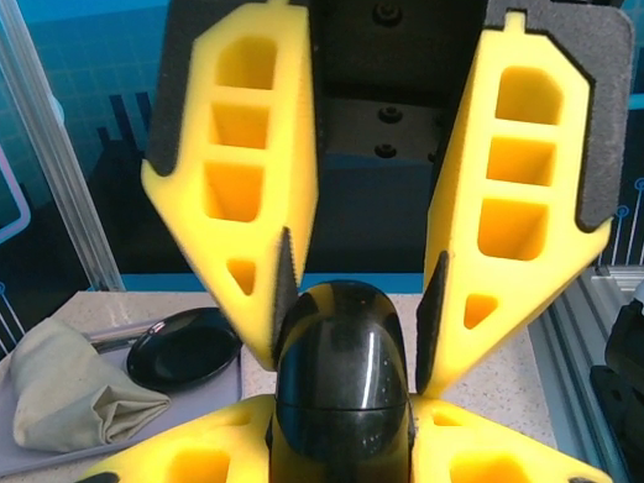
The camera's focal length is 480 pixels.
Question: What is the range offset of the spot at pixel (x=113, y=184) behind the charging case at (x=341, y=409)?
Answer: about 72.4 cm

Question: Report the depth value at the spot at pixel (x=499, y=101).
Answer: about 8.8 cm

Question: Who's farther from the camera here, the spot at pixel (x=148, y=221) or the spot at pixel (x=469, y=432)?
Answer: the spot at pixel (x=148, y=221)

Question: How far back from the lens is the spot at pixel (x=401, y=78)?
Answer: about 12.5 cm

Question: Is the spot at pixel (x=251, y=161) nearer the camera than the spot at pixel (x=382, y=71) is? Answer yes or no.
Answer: yes

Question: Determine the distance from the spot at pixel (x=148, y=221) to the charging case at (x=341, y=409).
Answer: about 80.1 cm

